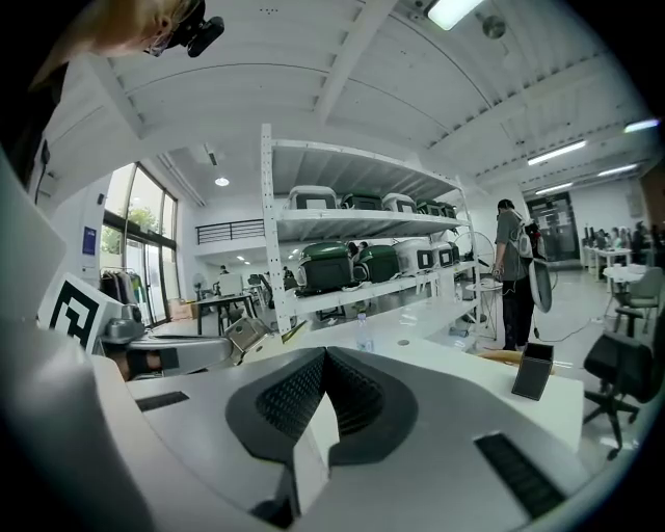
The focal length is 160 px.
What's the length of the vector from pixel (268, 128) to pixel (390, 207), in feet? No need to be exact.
3 feet

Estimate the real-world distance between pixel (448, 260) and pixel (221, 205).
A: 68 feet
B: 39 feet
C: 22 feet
C

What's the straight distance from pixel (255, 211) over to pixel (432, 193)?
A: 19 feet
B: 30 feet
A

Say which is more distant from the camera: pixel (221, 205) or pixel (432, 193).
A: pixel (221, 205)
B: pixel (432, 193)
A

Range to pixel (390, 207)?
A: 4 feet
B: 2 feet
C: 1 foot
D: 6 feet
A

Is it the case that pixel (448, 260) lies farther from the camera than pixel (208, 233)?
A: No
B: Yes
A

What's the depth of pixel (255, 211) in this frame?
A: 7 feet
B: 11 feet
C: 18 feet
C

